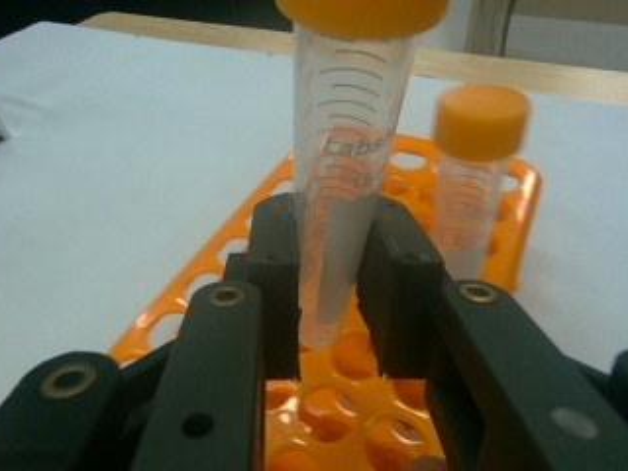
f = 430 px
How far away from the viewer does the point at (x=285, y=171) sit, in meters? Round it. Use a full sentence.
The distance between the lens and the point at (x=285, y=171) is 0.22 meters.
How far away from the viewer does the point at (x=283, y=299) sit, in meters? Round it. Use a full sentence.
The distance between the lens and the point at (x=283, y=299) is 0.08 meters.
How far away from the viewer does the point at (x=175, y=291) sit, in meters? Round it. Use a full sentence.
The distance between the lens and the point at (x=175, y=291) is 0.17 meters.
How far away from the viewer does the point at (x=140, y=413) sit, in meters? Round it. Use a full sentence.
The distance between the lens and the point at (x=140, y=413) is 0.06 meters.
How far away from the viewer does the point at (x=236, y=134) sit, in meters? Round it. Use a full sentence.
The distance between the lens and the point at (x=236, y=134) is 0.34 meters.
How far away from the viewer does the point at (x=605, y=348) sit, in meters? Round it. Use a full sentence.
The distance between the lens and the point at (x=605, y=348) is 0.19 meters.
